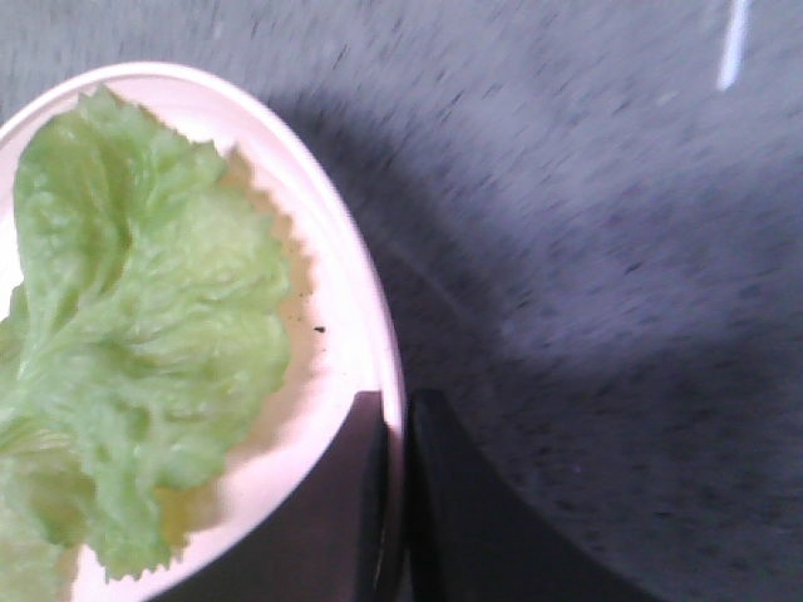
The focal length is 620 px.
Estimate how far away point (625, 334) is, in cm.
16.5
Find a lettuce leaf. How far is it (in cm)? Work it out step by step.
Position in the image: (146, 350)
Opposite edges: (144, 112), (144, 570)
Size in the image = 570 - 112 = 458 px
True size ≈ 11.5 cm
Distance = focal length · true size / size in the image = 620 · 11.5 / 458 = 15.6 cm
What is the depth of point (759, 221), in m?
0.16
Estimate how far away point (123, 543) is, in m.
0.15
